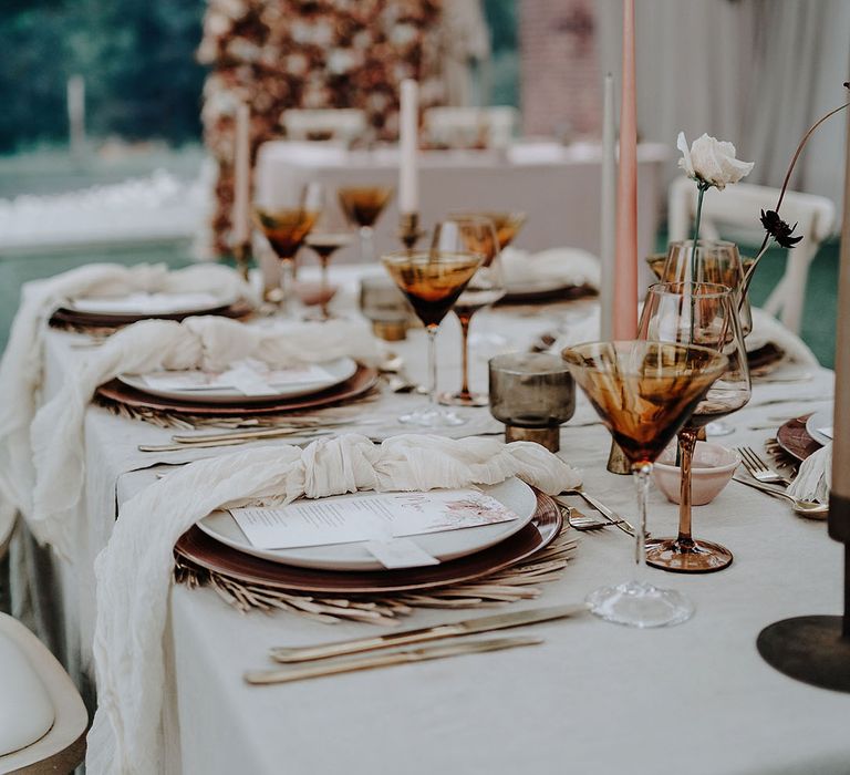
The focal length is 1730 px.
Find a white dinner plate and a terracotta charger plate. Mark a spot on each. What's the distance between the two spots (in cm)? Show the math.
White dinner plate: at (368, 560), depth ≈ 135.1 cm
Terracotta charger plate: at (373, 580), depth ≈ 135.5 cm
Offset in the image plane ≈ 1.7 cm
Depth offset = 135.5 − 135.1 = 0.4 cm
Total distance = √(offset in the image plane² + depth offset²) = √(1.7² + 0.4²) = 1.7 cm
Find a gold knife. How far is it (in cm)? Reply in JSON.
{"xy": [425, 633], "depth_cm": 128.7}
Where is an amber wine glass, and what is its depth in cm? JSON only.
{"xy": [722, 398], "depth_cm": 142.5}
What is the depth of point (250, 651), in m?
1.274
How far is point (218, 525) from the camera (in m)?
1.439
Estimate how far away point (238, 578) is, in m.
1.357
